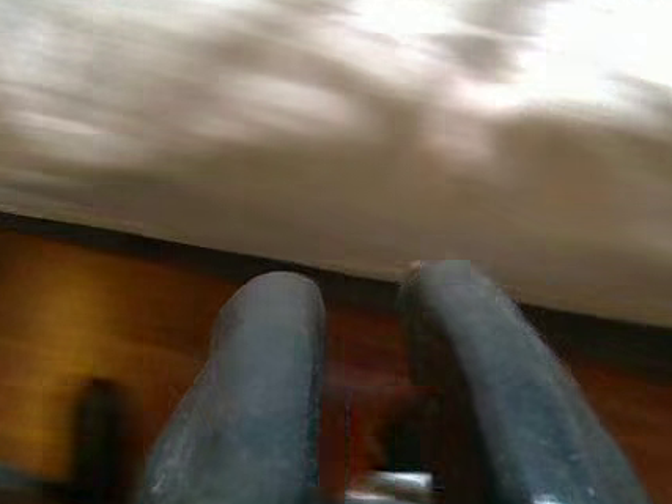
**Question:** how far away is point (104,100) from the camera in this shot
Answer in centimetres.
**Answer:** 27.6 centimetres

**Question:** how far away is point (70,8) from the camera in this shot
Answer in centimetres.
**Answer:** 26.8 centimetres

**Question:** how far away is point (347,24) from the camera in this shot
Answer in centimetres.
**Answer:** 25.5 centimetres

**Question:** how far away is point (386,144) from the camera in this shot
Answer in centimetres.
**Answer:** 27.3 centimetres

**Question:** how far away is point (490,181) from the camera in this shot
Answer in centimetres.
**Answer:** 28.1 centimetres

